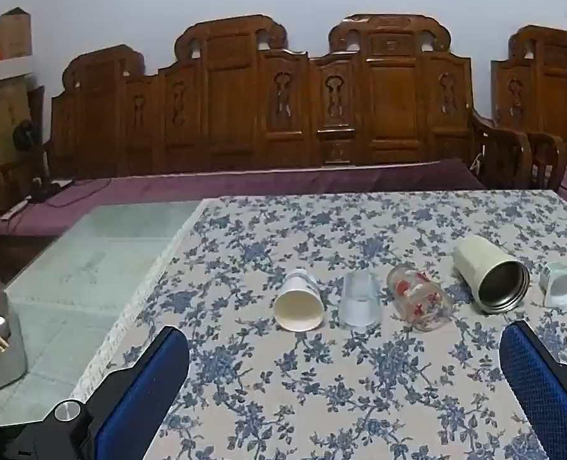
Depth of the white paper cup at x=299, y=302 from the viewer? 0.53 m
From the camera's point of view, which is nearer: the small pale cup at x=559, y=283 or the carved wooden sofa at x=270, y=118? the small pale cup
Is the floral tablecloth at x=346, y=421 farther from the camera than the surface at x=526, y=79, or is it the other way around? the surface at x=526, y=79
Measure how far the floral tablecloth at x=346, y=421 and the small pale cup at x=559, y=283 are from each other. 0.39 m
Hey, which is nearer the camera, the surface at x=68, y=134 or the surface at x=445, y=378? the surface at x=445, y=378
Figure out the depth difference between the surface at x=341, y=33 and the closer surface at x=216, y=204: 0.48 m
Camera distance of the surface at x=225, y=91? 1.63 m
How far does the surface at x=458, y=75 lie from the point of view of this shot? 1.44 m
